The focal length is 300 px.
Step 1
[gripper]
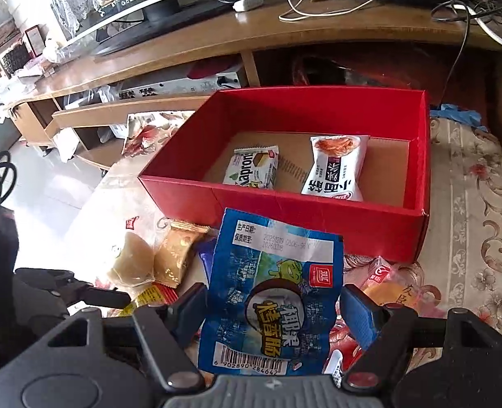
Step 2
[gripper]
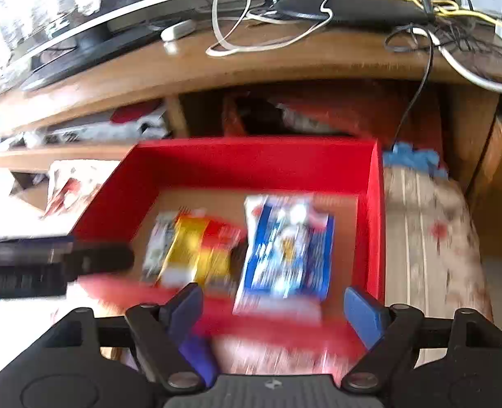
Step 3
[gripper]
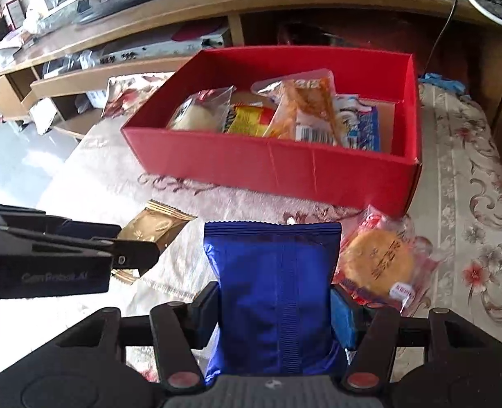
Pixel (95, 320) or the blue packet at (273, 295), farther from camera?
I'd go with the blue packet at (273, 295).
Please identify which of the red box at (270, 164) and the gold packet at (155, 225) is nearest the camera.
The gold packet is closer to the camera.
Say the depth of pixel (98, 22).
Its depth is about 0.558 m.
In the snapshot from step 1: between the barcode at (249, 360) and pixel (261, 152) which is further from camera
That would be pixel (261, 152).
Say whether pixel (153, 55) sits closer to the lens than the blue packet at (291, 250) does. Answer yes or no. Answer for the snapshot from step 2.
No.
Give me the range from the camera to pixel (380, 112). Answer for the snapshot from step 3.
Depth: 0.328 m.
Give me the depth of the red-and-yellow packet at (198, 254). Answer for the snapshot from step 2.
0.266 m.
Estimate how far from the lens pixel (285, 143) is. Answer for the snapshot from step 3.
Depth: 0.228 m.
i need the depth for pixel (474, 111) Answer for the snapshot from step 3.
0.294 m or so.
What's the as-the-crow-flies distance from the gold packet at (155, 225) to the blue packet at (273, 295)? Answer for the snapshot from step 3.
approx 0.125 m
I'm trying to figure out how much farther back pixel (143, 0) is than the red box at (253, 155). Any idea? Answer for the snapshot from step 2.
Approximately 0.129 m.
